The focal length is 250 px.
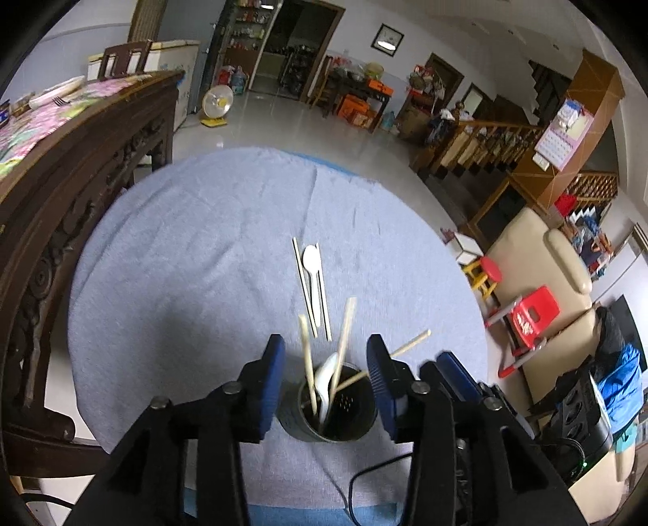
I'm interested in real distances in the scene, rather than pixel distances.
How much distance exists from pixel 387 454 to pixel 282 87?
17.247 feet

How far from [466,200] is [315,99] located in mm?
2940

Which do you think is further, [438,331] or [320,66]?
[320,66]

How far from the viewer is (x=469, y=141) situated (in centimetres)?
248.7

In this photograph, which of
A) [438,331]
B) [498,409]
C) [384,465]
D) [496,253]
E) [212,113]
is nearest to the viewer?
[498,409]

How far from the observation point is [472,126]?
7.535 feet

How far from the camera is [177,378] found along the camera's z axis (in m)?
0.247

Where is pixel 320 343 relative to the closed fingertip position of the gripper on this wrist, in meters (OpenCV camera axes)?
(-0.003, 0.060, 0.221)

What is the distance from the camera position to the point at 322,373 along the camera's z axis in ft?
0.681

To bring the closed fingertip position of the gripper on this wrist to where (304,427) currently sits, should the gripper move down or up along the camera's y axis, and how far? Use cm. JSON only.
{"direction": "down", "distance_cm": 10.2}

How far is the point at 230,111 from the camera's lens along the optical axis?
2354 millimetres

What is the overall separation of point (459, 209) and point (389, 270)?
2508 mm

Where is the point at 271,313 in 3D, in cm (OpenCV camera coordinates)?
(-7.5, 5.2, 35.1)

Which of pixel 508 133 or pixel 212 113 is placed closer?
pixel 212 113

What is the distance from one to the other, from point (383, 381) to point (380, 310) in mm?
351

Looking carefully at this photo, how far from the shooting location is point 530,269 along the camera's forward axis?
137.2 cm

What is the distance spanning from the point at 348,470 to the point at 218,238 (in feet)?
1.341

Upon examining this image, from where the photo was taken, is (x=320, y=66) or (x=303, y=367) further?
(x=320, y=66)

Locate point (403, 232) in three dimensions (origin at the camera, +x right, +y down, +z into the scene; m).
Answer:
(0.212, -0.122, 0.628)

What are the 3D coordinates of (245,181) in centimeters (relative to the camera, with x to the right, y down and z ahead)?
(-17.8, -22.1, 52.1)

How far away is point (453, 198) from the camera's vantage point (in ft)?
8.520

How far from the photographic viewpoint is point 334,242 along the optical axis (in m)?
0.497

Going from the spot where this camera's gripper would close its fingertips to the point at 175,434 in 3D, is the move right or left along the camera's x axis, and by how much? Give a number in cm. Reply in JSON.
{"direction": "left", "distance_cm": 4.8}

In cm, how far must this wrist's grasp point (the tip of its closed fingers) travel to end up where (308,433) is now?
13.7

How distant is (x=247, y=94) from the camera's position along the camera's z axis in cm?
306.4

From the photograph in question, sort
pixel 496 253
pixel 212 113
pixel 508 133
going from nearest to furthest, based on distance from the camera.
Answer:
pixel 496 253, pixel 212 113, pixel 508 133

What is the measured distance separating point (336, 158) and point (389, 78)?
113.85 inches
